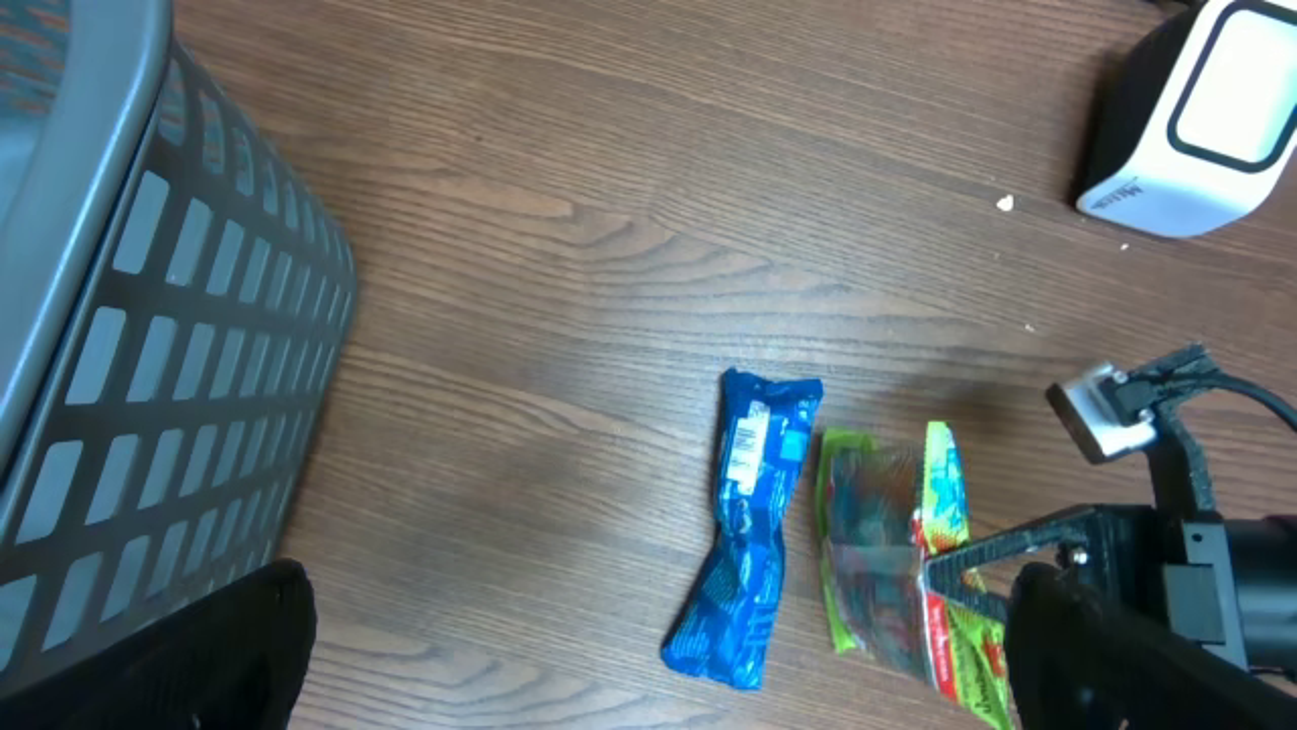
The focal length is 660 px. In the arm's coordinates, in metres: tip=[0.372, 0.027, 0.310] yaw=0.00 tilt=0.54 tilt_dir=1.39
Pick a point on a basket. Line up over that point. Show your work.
Basket: at (177, 266)
Where the gripper would land: (596, 456)
Error right in the image ≈ -0.135 m
Error up in the image ≈ 0.071 m
Image right, in the arm's axes = (cos(yaw), sin(yaw)) = (cos(0.00), sin(0.00)) = (1.000, 0.000)
Image up, in the arm's axes = (-sin(yaw), cos(yaw)) = (0.000, 1.000)
Move = error right × image right + error up × image up = -0.135 × (1.000, 0.000) + 0.071 × (0.000, 1.000) = (-0.135, 0.071) m
Goal = tip + move = (0.372, 0.027) + (-0.135, 0.071) = (0.237, 0.098) m
Length of the move = √((-0.135)² + 0.071²) = 0.153 m
Lined up to begin with (within 0.02 m)? 0.153 ≥ 0.02, so no
